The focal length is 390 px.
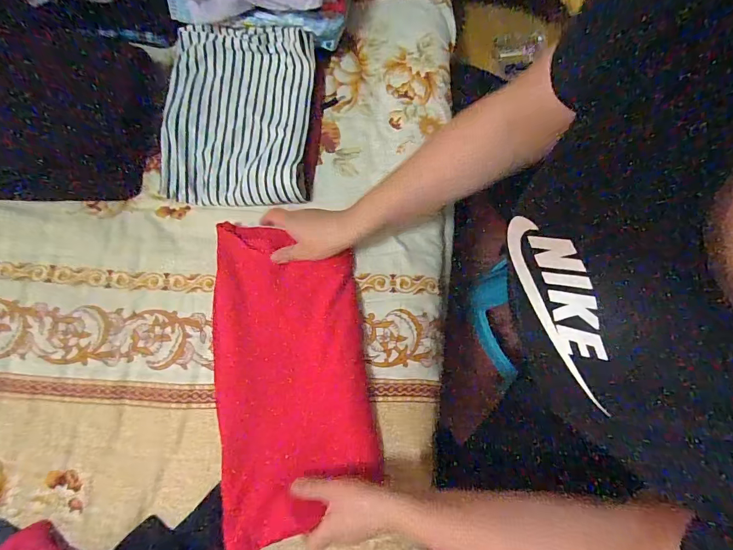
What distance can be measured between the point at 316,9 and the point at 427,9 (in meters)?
0.187

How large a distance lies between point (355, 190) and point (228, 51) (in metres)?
0.273

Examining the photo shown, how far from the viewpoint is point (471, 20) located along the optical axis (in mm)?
771

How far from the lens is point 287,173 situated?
1.710ft

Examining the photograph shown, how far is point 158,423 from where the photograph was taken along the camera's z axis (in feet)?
1.547

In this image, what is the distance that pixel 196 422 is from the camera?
0.470 meters

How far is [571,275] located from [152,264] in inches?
19.56

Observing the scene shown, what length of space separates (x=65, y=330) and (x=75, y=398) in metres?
0.086

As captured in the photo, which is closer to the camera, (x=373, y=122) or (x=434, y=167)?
(x=434, y=167)

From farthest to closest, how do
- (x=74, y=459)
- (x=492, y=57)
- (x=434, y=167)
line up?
1. (x=492, y=57)
2. (x=74, y=459)
3. (x=434, y=167)

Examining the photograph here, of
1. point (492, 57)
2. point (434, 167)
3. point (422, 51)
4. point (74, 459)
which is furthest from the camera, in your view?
point (492, 57)

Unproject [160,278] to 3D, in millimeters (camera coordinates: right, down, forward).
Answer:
(-275, 4, 516)

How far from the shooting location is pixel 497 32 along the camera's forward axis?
0.794 metres

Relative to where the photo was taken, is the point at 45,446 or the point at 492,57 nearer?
the point at 45,446

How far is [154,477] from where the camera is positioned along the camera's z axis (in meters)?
0.462

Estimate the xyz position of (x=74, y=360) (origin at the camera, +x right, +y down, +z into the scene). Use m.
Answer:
(-0.366, 0.107, 0.485)

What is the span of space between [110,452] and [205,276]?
9.40 inches

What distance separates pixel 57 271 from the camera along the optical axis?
0.511m

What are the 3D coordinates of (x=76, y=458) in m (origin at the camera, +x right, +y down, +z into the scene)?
(-0.352, 0.223, 0.471)

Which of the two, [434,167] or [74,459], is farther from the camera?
[74,459]

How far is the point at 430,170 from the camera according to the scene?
1.366ft

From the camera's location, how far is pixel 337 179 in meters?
0.546

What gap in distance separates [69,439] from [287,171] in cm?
43.0
